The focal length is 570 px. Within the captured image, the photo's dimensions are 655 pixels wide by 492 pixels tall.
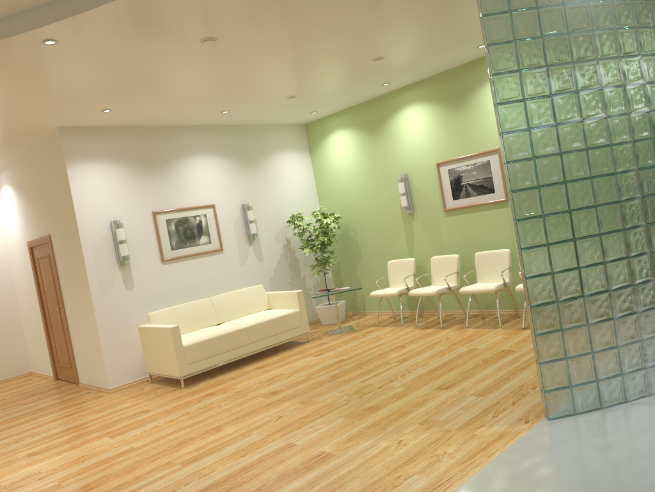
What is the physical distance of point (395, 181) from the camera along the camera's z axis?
8.56 metres

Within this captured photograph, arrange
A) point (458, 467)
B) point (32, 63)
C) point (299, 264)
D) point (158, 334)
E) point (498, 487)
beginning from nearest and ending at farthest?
point (498, 487) < point (458, 467) < point (32, 63) < point (158, 334) < point (299, 264)

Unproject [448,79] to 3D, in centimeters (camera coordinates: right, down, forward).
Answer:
(163, -224, 765)

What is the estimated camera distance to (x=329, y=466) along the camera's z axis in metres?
3.83

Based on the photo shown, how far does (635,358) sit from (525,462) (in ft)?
4.19

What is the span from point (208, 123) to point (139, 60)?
3188 mm

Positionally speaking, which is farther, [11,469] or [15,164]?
[15,164]

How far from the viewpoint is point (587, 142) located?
3.92m

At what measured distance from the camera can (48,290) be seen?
8191 mm

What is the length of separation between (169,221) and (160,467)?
416 centimetres

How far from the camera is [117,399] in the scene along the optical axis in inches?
264

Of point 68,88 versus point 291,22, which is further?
point 68,88

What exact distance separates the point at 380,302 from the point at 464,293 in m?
1.57

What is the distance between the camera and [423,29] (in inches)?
224

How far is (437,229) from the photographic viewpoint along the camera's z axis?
8.15 m

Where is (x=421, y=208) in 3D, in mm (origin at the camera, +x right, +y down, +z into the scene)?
(1379, -547, 8290)

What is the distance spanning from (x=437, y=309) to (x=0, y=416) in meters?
5.88

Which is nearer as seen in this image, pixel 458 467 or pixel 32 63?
pixel 458 467

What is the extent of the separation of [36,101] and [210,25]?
2.36m

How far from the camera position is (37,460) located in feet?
16.5

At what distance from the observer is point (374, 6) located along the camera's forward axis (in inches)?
190

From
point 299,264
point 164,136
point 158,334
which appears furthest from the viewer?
point 299,264

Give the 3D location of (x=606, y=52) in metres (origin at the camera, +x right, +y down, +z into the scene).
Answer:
(1.95, -1.35, 3.97)
